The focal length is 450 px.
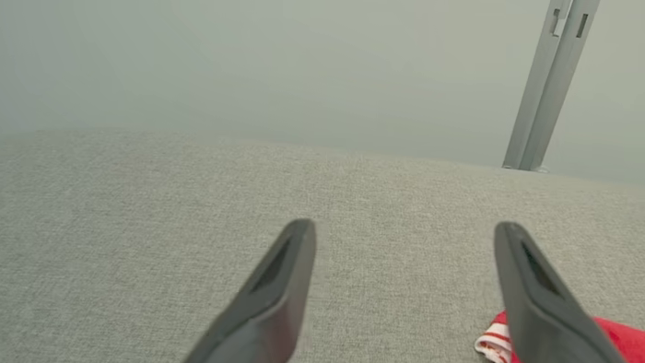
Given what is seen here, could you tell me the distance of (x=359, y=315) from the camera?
0.255 meters

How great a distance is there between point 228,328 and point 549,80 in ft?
2.469

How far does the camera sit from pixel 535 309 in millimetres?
74

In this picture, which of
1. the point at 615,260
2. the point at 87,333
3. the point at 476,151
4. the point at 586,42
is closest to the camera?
the point at 87,333

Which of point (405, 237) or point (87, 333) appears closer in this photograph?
point (87, 333)

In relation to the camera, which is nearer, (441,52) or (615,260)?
(615,260)

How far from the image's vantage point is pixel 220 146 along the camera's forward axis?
45.5 cm

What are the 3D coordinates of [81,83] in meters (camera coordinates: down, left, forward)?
(-0.157, 0.384, 0.782)

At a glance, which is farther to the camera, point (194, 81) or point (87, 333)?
point (194, 81)

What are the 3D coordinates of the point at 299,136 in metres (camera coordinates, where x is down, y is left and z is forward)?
(-0.076, 0.038, 0.785)

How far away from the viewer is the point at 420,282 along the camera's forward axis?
28.0 cm

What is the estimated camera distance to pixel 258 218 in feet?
1.095

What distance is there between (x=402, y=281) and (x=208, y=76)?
1.884 feet

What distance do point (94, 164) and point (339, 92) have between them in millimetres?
422

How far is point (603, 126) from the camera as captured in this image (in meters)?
0.716

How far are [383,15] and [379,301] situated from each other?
52.7cm

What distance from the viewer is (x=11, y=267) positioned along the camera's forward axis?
0.284 metres

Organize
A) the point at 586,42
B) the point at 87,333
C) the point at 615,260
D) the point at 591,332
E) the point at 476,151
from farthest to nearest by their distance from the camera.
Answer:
the point at 476,151 > the point at 586,42 > the point at 615,260 > the point at 87,333 > the point at 591,332

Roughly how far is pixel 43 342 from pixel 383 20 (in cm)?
59.7

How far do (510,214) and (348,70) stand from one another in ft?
1.410

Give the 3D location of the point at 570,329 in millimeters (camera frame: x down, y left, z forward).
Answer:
(25, -41, 68)

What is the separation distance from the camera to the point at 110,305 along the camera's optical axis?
257 millimetres

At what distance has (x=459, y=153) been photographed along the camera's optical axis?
76.3 cm
